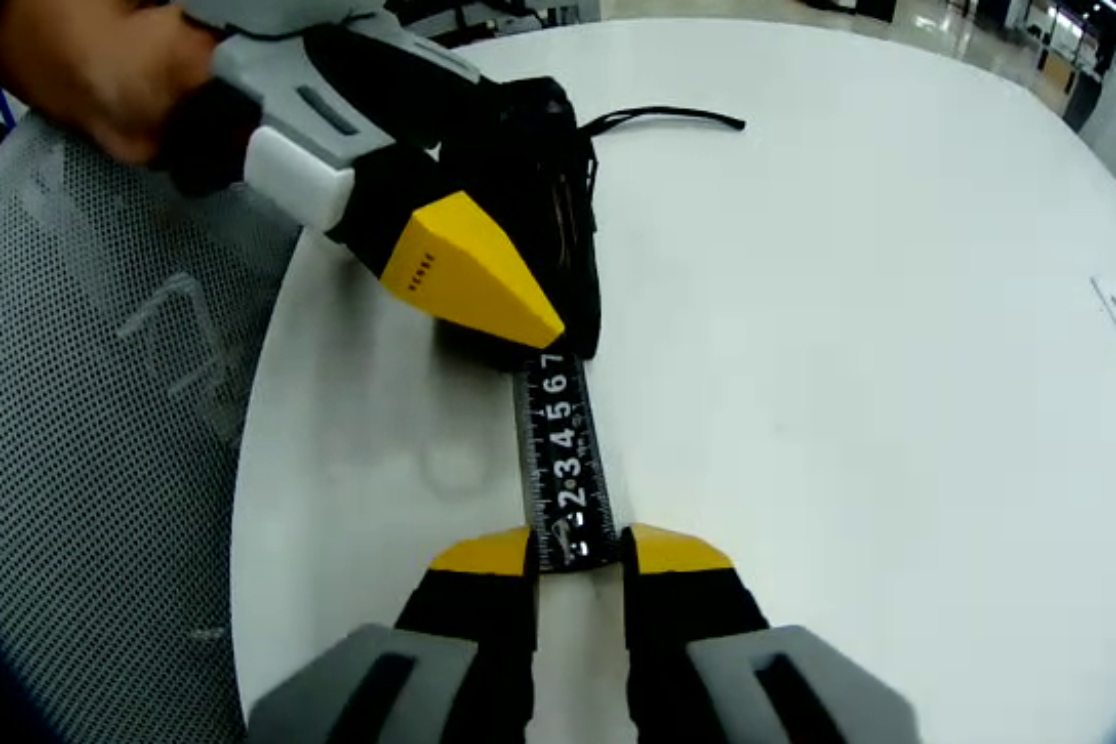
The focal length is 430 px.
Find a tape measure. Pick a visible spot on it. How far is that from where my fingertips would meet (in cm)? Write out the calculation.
Where the fingertips would meet: at (596, 521), depth ≈ 12.5 cm
Tape measure: at (569, 509), depth ≈ 11.8 cm
Ahead = object depth - fingertip depth = 11.8 - 12.5 = -0.7 cm
Right of the fingertips ≈ -0.8 cm
Down from the fingertips ≈ -0.8 cm
Total distance = √(ahead² + right² + down²) = √((-0.7)² + (-0.8)² + (-0.8)²) = 1.3 cm
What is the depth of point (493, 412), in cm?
15.5
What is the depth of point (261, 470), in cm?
14.4
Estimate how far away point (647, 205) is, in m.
0.212
